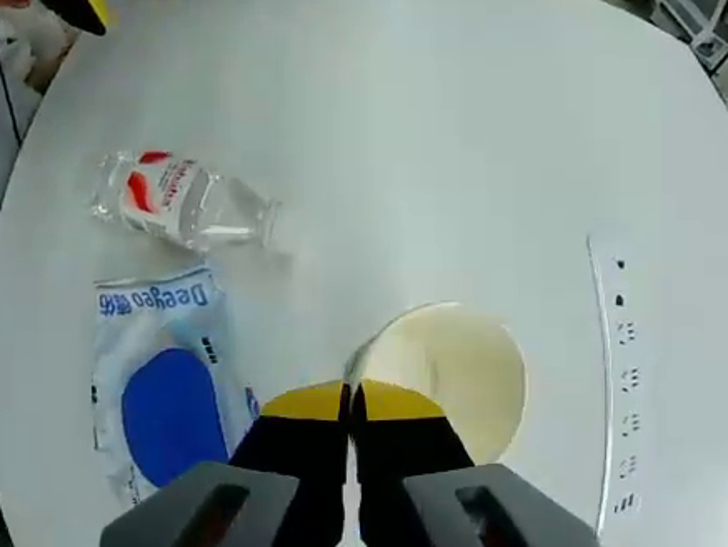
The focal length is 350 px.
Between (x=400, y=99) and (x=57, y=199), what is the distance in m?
0.326

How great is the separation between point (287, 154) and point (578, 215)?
0.250 metres

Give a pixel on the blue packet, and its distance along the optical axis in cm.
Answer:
(164, 397), 19.0 cm

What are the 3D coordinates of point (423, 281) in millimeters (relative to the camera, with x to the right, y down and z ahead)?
(41, 5, 237)

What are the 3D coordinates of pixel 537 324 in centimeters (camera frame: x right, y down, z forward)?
(12.7, 4.1, 23.6)

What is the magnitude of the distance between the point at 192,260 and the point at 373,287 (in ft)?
0.416

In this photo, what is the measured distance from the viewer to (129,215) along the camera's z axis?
0.182 m

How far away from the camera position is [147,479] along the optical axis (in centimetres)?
17.1

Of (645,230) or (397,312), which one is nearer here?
(397,312)

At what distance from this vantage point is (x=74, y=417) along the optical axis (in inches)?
7.26

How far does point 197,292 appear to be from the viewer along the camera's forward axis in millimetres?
203

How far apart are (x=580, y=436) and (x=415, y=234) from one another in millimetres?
211

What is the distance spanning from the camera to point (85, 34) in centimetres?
27.3

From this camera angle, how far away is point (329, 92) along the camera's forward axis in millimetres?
269

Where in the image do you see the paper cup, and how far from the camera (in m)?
[443,371], 0.121 m

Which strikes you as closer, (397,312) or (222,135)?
(397,312)

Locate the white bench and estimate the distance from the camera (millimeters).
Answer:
(460,100), 279 millimeters

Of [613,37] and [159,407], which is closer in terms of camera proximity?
[159,407]

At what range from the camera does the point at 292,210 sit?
9.46 inches

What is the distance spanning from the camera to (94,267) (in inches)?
8.42
